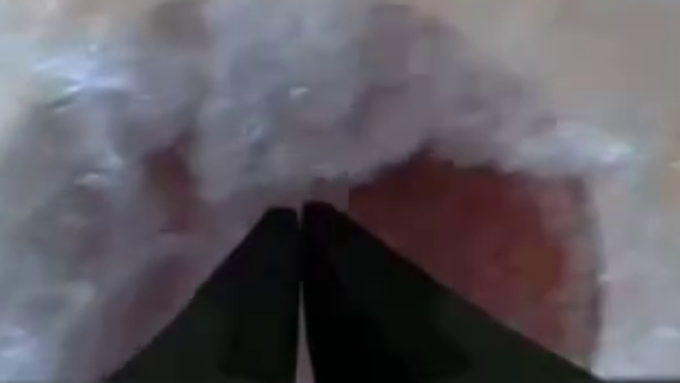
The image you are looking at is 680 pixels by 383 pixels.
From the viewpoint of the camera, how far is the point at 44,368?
16.7 centimetres

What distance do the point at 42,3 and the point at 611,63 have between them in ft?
0.51

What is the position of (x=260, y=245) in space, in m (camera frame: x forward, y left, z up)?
(0.087, 0.010, -0.007)

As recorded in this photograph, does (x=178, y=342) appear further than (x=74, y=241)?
No

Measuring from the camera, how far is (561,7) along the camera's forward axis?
19.6cm

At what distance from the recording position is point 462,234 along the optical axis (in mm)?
200

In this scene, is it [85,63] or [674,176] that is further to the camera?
[674,176]

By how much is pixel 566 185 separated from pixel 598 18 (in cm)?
4.7

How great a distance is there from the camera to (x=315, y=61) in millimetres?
165

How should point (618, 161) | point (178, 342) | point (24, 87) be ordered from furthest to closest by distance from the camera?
point (618, 161), point (24, 87), point (178, 342)

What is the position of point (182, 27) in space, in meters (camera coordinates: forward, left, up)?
(0.157, 0.036, 0.038)

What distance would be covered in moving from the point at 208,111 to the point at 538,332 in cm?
12.2

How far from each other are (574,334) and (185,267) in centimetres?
12.3

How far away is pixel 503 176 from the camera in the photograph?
199 millimetres

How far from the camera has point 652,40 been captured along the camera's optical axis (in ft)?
0.68

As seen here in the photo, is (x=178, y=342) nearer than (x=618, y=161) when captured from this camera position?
Yes

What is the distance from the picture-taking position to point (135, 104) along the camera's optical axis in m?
0.16

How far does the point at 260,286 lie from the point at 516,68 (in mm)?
136

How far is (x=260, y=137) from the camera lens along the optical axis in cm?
16.3

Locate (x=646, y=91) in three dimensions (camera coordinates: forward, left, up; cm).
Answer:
(21.0, -8.6, 2.9)

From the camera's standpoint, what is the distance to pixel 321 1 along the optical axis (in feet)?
0.55

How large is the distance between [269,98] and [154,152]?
30mm

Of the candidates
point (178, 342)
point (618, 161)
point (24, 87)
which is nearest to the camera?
point (178, 342)
